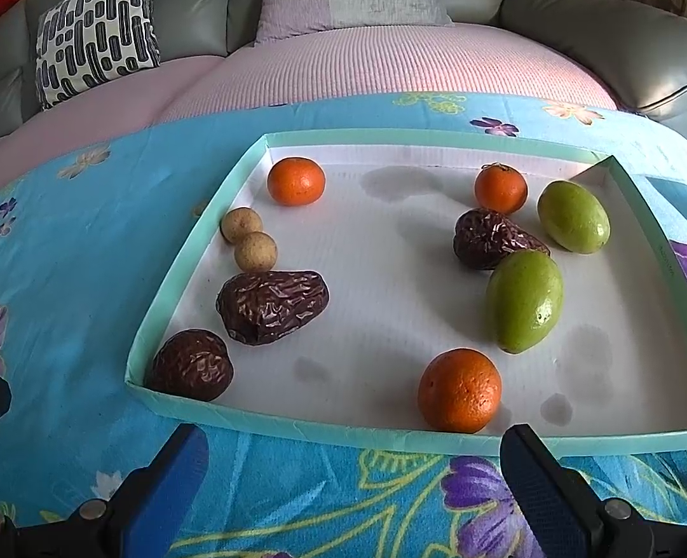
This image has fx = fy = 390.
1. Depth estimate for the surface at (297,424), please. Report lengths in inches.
5.4 inches.
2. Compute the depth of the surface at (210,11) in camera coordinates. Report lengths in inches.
32.4 inches.
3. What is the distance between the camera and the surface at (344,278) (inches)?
8.7 inches.
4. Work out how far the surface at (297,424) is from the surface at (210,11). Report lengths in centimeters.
109.4 centimeters.
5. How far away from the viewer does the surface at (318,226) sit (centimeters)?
25.5 centimeters.
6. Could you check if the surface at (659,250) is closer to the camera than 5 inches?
Nope.
